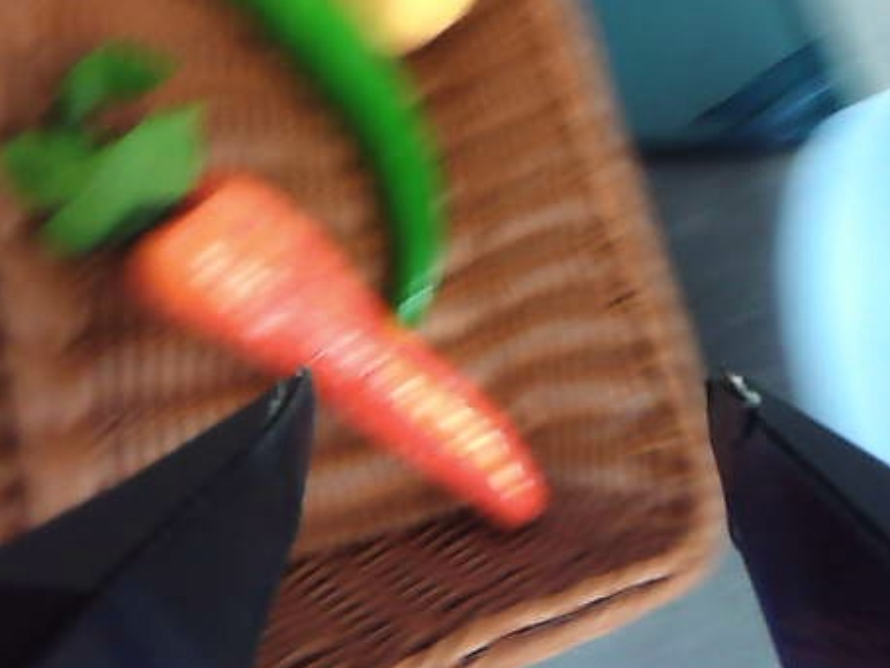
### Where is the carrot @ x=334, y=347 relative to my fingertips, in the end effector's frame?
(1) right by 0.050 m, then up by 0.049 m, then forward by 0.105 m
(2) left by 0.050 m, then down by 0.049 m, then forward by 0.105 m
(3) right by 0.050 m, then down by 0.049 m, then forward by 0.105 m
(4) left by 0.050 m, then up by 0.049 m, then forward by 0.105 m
2

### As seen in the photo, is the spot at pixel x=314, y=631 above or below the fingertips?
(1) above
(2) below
2

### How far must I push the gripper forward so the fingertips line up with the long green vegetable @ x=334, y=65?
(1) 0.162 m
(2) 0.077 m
1

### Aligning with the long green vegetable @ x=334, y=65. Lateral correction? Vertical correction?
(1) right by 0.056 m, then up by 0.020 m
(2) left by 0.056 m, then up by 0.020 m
2

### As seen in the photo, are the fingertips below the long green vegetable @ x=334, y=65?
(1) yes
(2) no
1

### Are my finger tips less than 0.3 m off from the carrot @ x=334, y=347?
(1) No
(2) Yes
2

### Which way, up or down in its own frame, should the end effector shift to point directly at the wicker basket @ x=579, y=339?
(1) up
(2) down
2

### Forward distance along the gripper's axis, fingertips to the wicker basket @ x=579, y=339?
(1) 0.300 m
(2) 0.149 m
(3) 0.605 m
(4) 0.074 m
2

